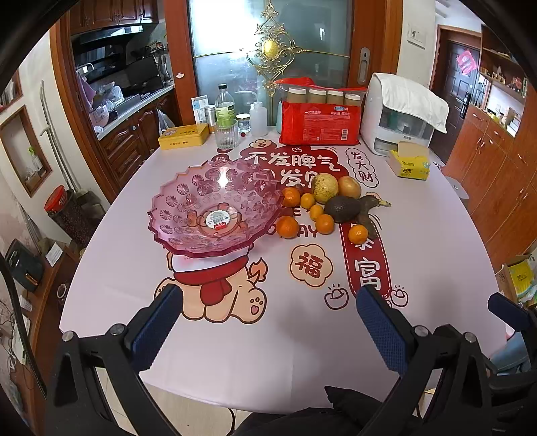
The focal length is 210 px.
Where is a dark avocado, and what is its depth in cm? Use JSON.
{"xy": [342, 208], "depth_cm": 41.2}
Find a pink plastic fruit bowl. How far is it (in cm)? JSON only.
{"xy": [215, 208], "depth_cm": 47.6}
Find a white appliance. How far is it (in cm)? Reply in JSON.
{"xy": [385, 126], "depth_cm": 54.5}
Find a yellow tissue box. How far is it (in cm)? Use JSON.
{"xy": [193, 135], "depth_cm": 65.9}
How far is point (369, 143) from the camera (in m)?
0.639
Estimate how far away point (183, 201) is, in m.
0.457
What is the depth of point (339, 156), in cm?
62.6
